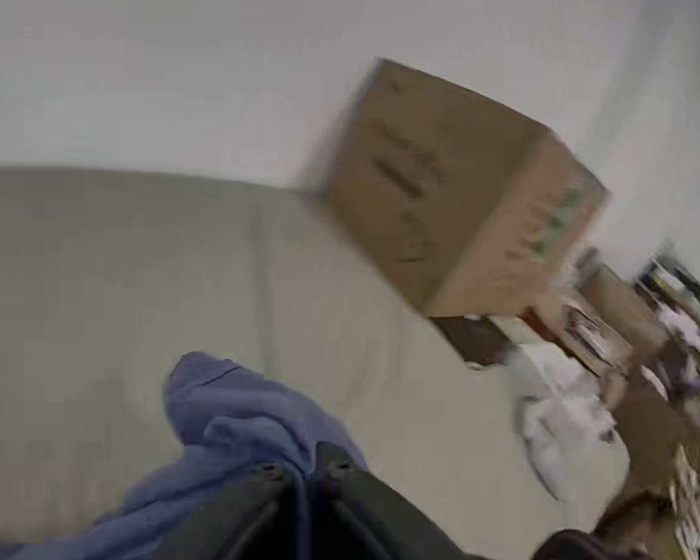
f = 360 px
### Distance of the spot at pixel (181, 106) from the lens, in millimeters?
780 millimeters

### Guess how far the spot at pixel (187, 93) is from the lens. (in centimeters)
76.7 centimeters

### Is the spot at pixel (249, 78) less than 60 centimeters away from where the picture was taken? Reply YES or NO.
NO

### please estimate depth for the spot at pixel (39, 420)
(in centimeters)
27.1 centimeters

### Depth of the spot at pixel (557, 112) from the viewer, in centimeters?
133.9 centimeters

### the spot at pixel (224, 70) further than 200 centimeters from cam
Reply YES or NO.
NO

